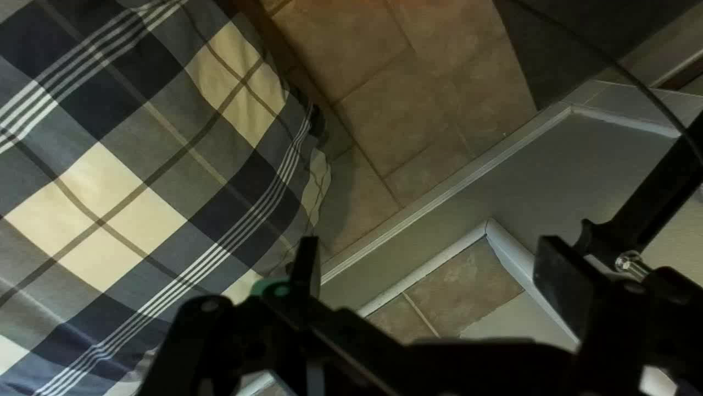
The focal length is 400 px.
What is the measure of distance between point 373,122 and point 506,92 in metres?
0.492

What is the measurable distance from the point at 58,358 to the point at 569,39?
163.2cm

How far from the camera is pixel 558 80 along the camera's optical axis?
56.84 inches

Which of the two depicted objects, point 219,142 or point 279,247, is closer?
point 219,142

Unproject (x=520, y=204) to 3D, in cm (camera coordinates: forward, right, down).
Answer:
(116.2, 47.8, 1.0)

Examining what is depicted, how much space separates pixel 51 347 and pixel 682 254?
43.28 inches

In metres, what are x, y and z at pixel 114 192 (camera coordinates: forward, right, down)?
(0.566, -0.337, -0.011)

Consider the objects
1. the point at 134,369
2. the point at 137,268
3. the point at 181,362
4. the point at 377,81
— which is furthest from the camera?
the point at 377,81

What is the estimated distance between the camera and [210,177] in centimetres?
62.2

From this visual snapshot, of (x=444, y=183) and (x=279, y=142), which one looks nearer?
(x=279, y=142)

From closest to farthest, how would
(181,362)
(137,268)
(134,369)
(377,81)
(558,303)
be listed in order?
(181,362), (558,303), (137,268), (134,369), (377,81)

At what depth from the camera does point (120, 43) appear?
1.752 feet

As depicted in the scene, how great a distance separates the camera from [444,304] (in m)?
1.204

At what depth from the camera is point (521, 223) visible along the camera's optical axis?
1.085m

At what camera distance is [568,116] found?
140.9 centimetres

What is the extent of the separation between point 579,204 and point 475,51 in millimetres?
623

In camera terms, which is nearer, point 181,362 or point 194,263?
point 181,362

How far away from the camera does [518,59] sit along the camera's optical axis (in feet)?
4.540

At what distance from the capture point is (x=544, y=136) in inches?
55.44

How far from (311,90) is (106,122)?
0.820 m

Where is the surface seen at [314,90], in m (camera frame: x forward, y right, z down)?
(1.300, -0.129, -0.356)

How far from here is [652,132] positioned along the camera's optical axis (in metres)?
1.091

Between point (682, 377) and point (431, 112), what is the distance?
1.351 metres
